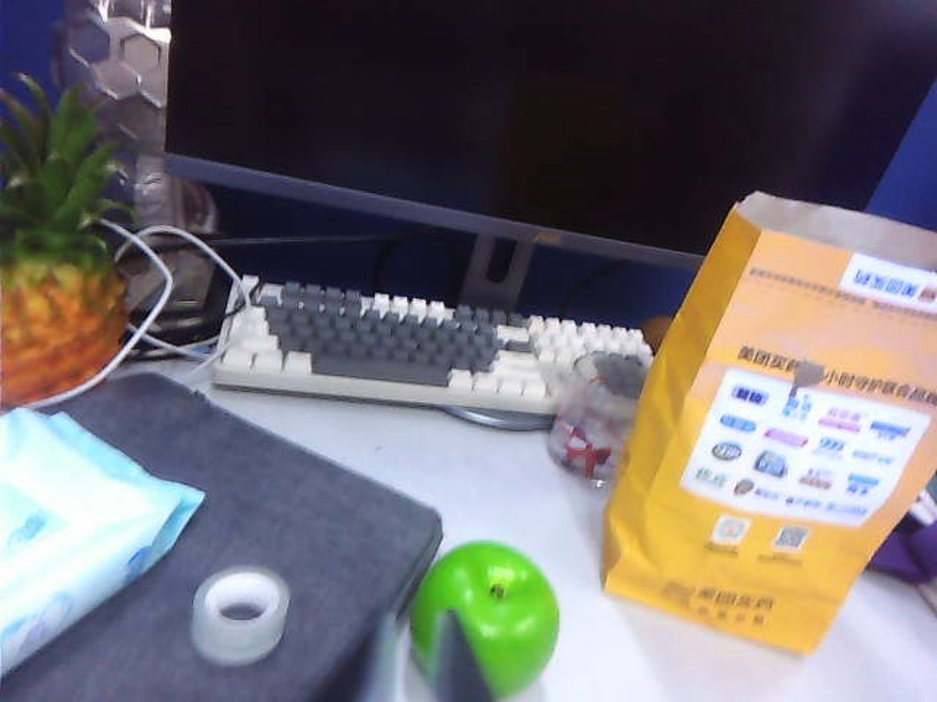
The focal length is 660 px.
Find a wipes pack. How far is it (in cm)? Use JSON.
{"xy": [90, 519], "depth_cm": 33.7}
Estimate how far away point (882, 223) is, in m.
0.414
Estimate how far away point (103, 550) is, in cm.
32.9
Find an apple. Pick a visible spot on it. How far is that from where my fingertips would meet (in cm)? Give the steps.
Where the fingertips would meet: pixel (415, 618), depth ≈ 9.5 cm
Apple: pixel (502, 600), depth ≈ 34.8 cm
Ahead = object depth − fingertip depth = 34.8 − 9.5 = 25.3 cm
Right of the fingertips ≈ 2.1 cm
Down from the fingertips ≈ 9.2 cm
Straight-line distance = √(ahead² + right² + down²) = √(25.3² + 2.1² + 9.2²) = 27.0 cm
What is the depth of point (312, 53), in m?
0.469
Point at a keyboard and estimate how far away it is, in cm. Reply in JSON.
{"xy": [308, 340], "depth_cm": 57.8}
